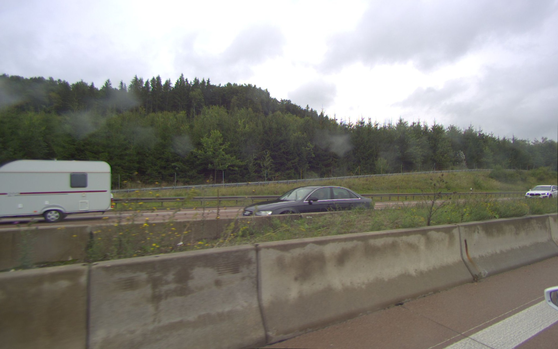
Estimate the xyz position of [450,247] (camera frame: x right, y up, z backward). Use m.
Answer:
(2.58, -1.03, -4.37)

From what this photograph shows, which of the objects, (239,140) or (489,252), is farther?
(239,140)

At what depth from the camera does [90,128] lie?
32.3 metres

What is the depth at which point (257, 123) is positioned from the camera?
46.5m

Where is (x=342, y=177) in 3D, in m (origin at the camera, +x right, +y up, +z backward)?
(8.28, -0.09, -38.47)

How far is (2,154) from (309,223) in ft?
115

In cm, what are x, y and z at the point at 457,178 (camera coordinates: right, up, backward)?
(3033, -32, -4925)

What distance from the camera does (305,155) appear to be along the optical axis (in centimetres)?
4482

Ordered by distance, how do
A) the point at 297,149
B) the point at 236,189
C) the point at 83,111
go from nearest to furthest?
the point at 236,189
the point at 83,111
the point at 297,149

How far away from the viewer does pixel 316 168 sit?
149 feet

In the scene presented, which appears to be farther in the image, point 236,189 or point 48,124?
point 48,124

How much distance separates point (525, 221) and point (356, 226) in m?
3.93

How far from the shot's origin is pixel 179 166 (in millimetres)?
34352

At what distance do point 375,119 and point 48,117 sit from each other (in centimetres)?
5285

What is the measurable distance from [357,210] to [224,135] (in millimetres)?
38330

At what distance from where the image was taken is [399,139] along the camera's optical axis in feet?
189

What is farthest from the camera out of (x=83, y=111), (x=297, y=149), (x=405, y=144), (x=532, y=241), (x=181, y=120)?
(x=405, y=144)

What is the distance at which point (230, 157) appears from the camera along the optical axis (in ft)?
117

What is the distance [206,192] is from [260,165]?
15736mm

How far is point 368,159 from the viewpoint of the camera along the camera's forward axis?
50.0 meters

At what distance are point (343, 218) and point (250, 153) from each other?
34.8 m

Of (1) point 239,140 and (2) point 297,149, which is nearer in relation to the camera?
(1) point 239,140

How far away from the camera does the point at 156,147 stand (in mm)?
40463
